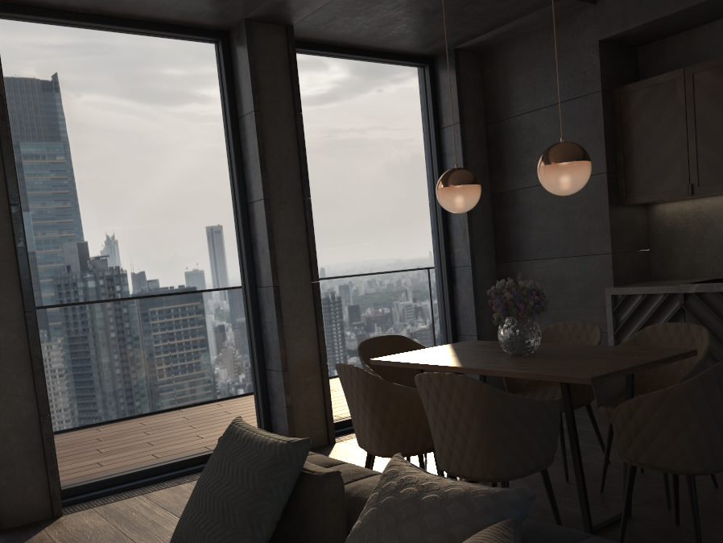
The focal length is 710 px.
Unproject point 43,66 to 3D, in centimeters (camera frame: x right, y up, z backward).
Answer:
(-193, 123, -450)

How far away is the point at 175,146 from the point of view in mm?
4941

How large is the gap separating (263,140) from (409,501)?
3.70m

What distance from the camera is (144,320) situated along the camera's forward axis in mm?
4745

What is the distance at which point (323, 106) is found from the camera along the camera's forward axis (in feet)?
18.5

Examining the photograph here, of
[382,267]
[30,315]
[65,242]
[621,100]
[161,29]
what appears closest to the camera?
[30,315]

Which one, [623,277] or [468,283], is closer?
[623,277]

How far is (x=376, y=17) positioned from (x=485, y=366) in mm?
2966

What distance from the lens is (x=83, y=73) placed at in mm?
4628

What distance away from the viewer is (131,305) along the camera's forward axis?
4.70 meters

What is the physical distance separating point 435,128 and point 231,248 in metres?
2.20

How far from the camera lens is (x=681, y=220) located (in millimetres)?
5365

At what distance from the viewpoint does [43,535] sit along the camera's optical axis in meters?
3.79

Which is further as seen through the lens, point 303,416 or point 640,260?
point 640,260

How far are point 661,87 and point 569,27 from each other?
88cm

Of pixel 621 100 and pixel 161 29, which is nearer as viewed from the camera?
pixel 161 29

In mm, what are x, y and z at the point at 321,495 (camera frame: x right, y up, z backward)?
(-117, -654, -2033)

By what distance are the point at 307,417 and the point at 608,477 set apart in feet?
7.17

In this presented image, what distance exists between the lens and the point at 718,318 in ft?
15.0

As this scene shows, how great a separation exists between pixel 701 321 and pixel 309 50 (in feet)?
11.3

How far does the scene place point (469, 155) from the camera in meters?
6.16

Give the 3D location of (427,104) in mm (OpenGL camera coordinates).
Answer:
(568, 1432, -6266)

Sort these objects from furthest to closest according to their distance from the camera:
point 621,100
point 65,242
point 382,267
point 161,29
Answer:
point 382,267 → point 621,100 → point 161,29 → point 65,242
